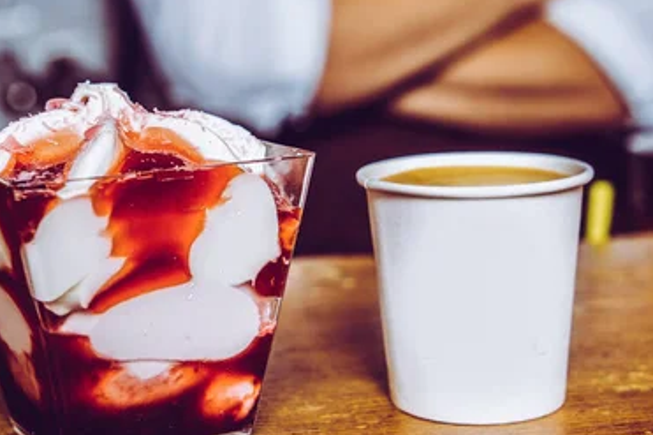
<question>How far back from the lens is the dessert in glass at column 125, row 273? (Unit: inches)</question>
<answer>14.9 in</answer>
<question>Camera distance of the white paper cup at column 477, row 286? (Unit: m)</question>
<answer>0.406 m</answer>
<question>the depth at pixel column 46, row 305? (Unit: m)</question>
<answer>0.375 m</answer>
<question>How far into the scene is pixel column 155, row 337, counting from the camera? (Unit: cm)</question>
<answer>38.4 cm</answer>
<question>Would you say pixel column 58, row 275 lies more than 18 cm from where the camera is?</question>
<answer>Yes</answer>
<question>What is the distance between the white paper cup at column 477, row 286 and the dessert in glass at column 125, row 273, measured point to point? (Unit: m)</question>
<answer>0.093 m</answer>
